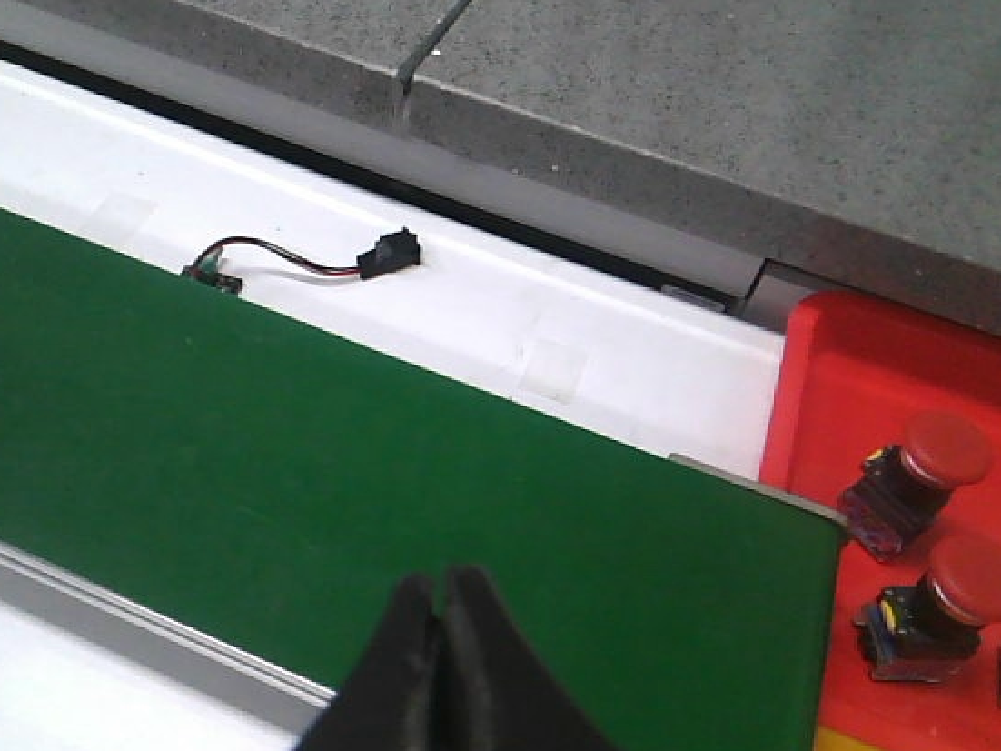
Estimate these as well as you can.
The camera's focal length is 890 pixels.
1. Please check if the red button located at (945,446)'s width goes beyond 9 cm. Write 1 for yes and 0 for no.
0
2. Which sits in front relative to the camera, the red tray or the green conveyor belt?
green conveyor belt
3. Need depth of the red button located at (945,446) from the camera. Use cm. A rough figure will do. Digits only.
39
